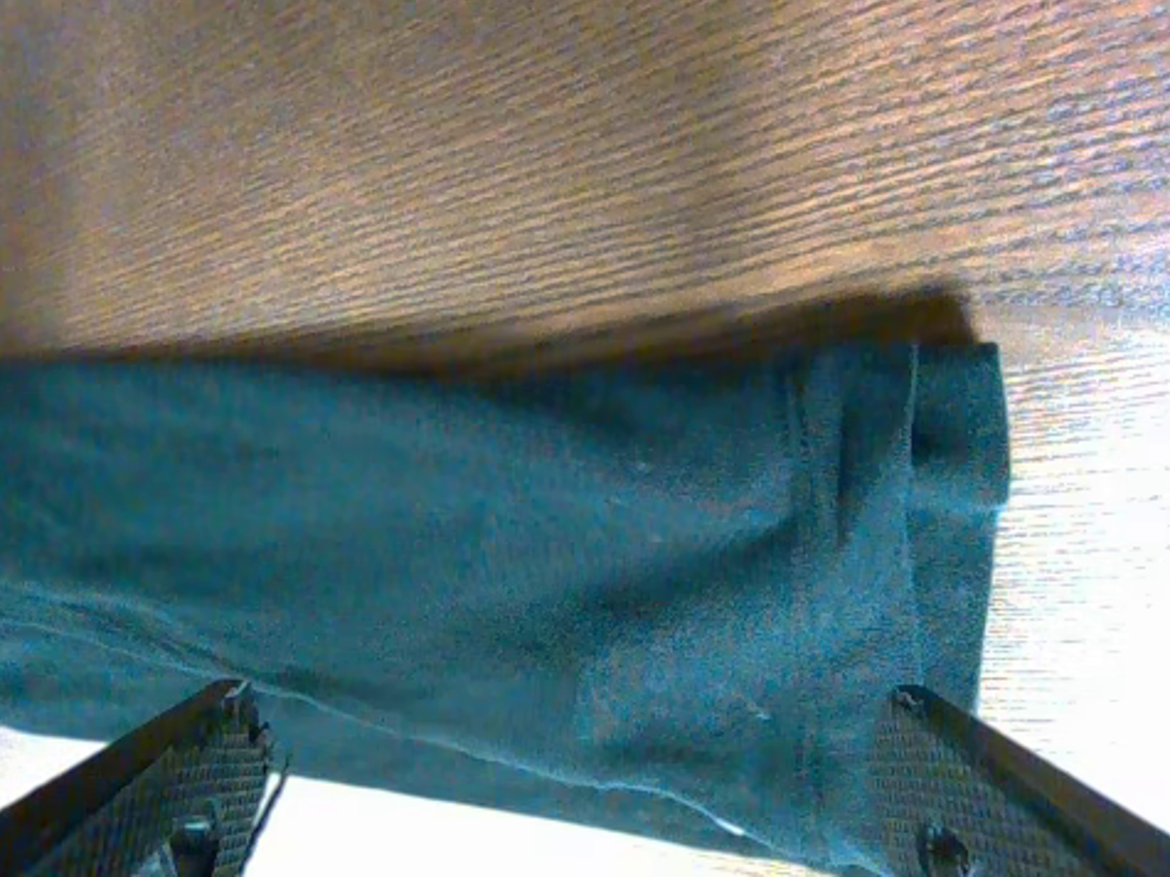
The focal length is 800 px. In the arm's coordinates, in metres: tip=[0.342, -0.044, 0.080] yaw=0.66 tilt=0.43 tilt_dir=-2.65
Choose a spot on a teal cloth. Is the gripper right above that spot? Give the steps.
Teal cloth: pixel (577, 592)
Spot straight below the gripper: (727, 481)
Gap right in the picture: about -0.034 m
Gap up in the picture: about -0.037 m
Picture right, in the arm's axes = (cos(yaw), sin(yaw)) = (cos(0.66), sin(0.66)) = (0.790, 0.613)
Picture up, in the arm's axes = (-sin(yaw), cos(yaw)) = (-0.613, 0.790)
Move = gap right * picture right + gap up * picture up = -0.034 * (0.790, 0.613) + (-0.037) * (-0.613, 0.790) = (-0.004, -0.050) m
Target = tip + move = (0.342, -0.044) + (-0.004, -0.050) = (0.338, -0.094) m
Length of the move = sqrt((-0.004)^2 + (-0.050)^2) = 0.050 m
Lined up (within 0.02 m)? 0.050 >= 0.02, so no
